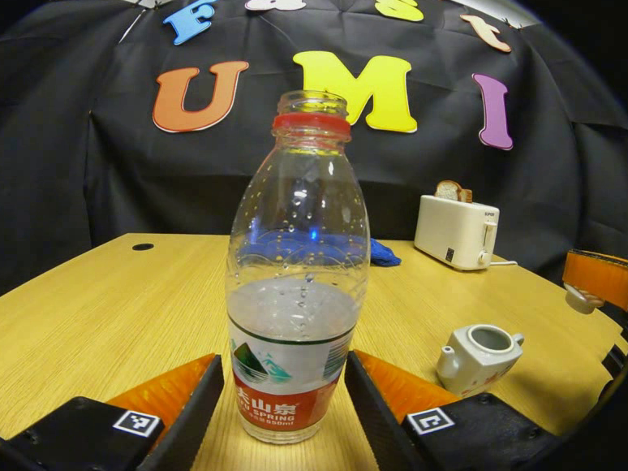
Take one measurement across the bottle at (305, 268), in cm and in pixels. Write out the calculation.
True size ~ 5.5 cm
Opposite edges: (227, 258), (367, 276)
Size in the image = sqrt((367 - 227)**2 + (276 - 258)**2) = 141 px
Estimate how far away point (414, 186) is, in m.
0.578
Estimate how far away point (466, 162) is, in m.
0.548
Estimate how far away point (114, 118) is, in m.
0.548
